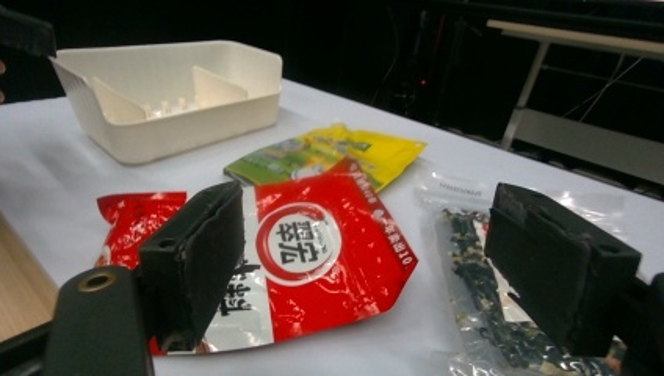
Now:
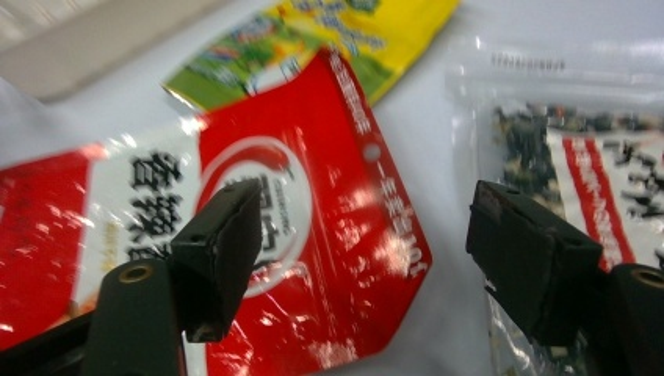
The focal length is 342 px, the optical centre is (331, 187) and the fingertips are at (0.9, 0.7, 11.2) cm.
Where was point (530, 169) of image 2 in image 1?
[465, 236]
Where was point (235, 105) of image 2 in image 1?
[284, 183]
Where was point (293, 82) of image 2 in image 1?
[325, 174]
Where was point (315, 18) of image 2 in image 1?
[331, 147]
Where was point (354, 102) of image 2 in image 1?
[365, 188]
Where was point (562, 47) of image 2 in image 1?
[480, 185]
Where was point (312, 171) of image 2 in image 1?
[340, 220]
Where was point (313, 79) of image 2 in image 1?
[338, 173]
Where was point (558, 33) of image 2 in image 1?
[476, 179]
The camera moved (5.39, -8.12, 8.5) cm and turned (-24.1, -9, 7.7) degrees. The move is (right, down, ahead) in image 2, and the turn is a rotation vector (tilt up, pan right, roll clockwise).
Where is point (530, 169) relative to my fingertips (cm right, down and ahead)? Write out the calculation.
Match in image 1: (465, 236)
Lens distortion: small
With the camera's turn undone = (465, 236) rotated by (24.1, 9, -7.7) degrees = (535, 62)
Parallax in y = 62 − 169 = -107 px
Pixels from centre = 62 − 187 = -125 px
Depth = (focal length × move down − pixels from centre × move ahead) ÷ parallax = (342 × (-8.12) − (-125) × 8.5) ÷ (-107) = (-2777.04 − (-1062.5)) ÷ (-107) = -1714.54 ÷ (-107) = 16.0 cm
Right of the camera = (x − centre x) × depth ÷ focal length = (530 − 331) × 16.0 ÷ 342 = 9.3 cm
Down from the camera = (y − centre y) × depth ÷ focal length = (169 − 187) × 16.0 ÷ 342 = -0.8 cm
From the fingertips = (right, down, depth) − fingertips = (9.3, -0.8, 16.0) − (0.9, 0.7, 11.2) = (8.4, -1.5, 4.8) cm
Between the fingers? no
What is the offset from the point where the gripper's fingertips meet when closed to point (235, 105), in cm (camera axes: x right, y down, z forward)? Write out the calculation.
Match in image 1: (284, 183)
Lens distortion: small
With the camera's turn undone = (284, 183) rotated by (24.1, 9, -7.7) degrees = (326, 34)
Parallax in x = 326 − 235 = 91 px
Pixels from centre = 326 − 331 = -5 px
Depth = (focal length × move right − pixels from centre × move ahead) ÷ parallax = (342 × 5.39 − (-5) × 8.5) ÷ 91 = (1843.38 − (-42.5)) ÷ 91 = 1885.88 ÷ 91 = 20.7 cm
Right of the camera = (x − centre x) × depth ÷ focal length = (235 − 331) × 20.7 ÷ 342 = -5.8 cm
Down from the camera = (y − centre y) × depth ÷ focal length = (105 − 187) × 20.7 ÷ 342 = -5.0 cm
From the fingertips = (right, down, depth) − fingertips = (-5.8, -5.0, 20.7) − (0.9, 0.7, 11.2) = (-6.7, -5.7, 9.5) cm
Between the fingers? no
